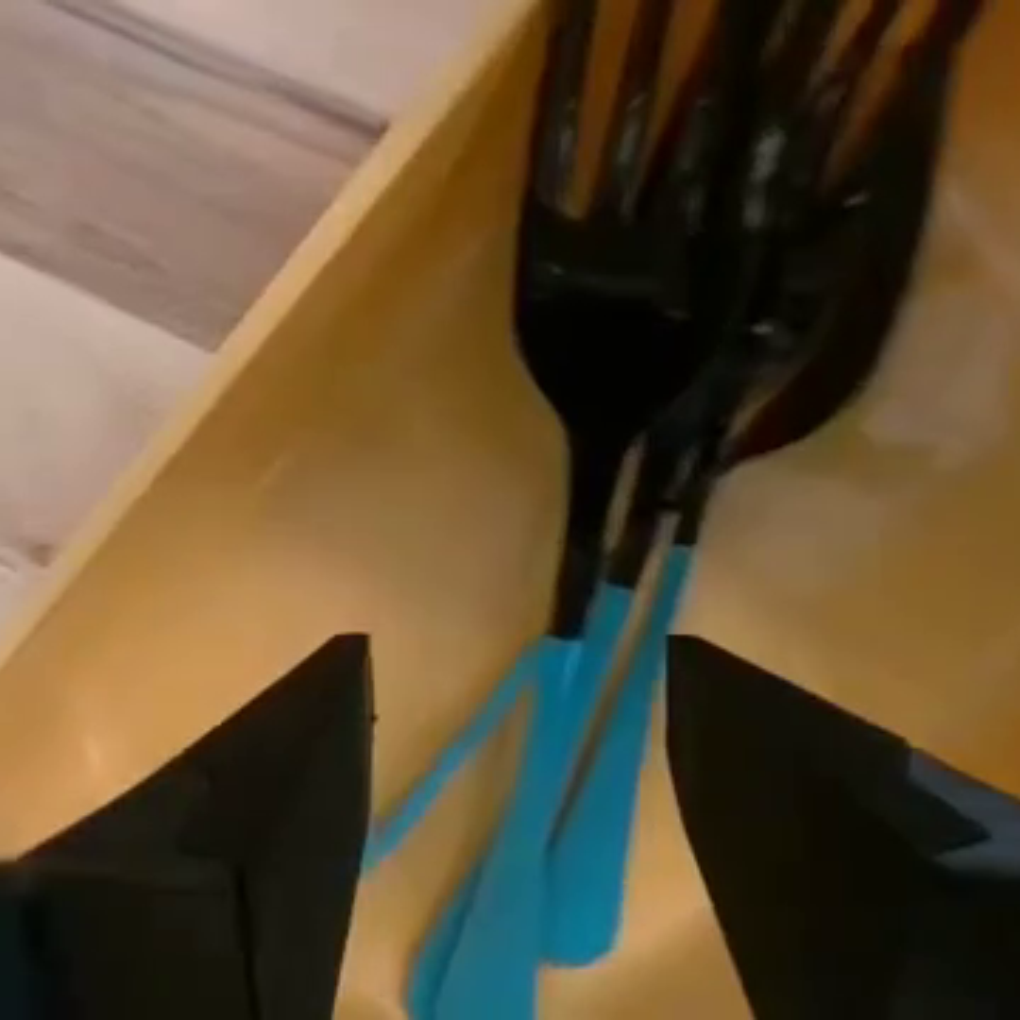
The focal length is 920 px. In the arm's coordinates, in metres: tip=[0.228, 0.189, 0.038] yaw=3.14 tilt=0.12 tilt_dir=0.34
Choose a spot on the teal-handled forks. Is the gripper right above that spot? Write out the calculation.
Teal-handled forks: at (610, 593)
Where the gripper would land: (538, 509)
Gap right in the image: about 0.012 m
Gap up in the image: about -0.014 m
Image right, in the arm's axes = (cos(yaw), sin(yaw)) = (cos(3.14), sin(3.14)) = (-1.000, 0.002)
Image up, in the arm's axes = (-sin(yaw), cos(yaw)) = (-0.002, -1.000)
Move = gap right * image right + gap up * image up = 0.012 * (-1.000, 0.002) + (-0.014) * (-0.002, -1.000) = (-0.012, 0.014) m
Goal = tip + move = (0.228, 0.189) + (-0.012, 0.014) = (0.216, 0.203) m
Distance to move = sqrt((-0.012)^2 + 0.014^2) = 0.018 m
Lined up (within 0.02 m)? 0.018 < 0.02, so yes
